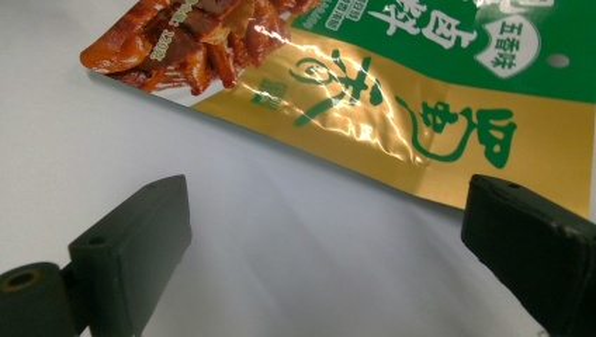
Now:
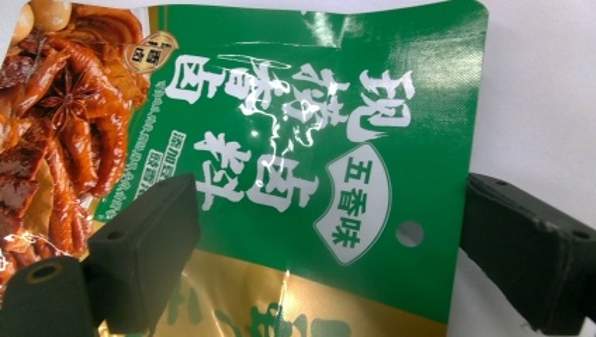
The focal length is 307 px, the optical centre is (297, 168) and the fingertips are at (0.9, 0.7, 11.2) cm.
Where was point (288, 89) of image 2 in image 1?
out of view
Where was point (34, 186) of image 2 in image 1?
[235, 1]
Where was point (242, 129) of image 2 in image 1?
out of view
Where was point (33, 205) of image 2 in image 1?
[233, 12]
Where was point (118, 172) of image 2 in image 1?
[315, 1]
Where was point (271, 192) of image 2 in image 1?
[439, 34]
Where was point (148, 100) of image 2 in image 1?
out of view
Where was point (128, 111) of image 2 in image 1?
out of view
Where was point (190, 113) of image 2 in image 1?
out of view
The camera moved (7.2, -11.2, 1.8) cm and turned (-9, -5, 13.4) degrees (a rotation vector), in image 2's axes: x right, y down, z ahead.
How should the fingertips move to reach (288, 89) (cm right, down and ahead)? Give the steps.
Same point in image 1: out of view, so can't triangulate
Depth ≈ 11.8 cm
Right of the camera = (x − centre x) × depth / focal length = (288 − 297) × 11.8 / 307 = -0.3 cm
Down from the camera = (y − centre y) × depth / focal length = (89 − 168) × 11.8 / 307 = -3.0 cm
Offset = (right, down, depth) − fingertips = (-0.3, -3.0, 11.8) − (0.9, 0.7, 11.2) = (-1.2, -3.7, 0.6) cm
Is that point where the fingertips would close? no
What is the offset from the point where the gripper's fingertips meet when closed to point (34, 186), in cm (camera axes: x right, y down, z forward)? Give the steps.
Same point in image 1: (235, 1)
Lens distortion: small
With the camera's turn undone = (235, 1) rotated by (9, 5, -13.4) degrees = (212, -45)
Disparity in y = -45 − 186 = -231 px
Pixels from centre = -45 − 168 = -213 px
Depth = (focal length × move down − pixels from centre × move ahead) / disparity = (307 × (-11.2) − (-213) × 1.8) / (-231) = (-3438.4 − (-383.4)) / (-231) = -3055 / (-231) = 13.2 cm
Right of the camera ≈ -11.5 cm
Down from the camera ≈ 0.8 cm
Offset = (right, down, depth) − fingertips = (-11.5, 0.8, 13.2) − (0.9, 0.7, 11.2) = (-12.4, 0.1, 2.0) cm
Is that point where the fingertips would close? no
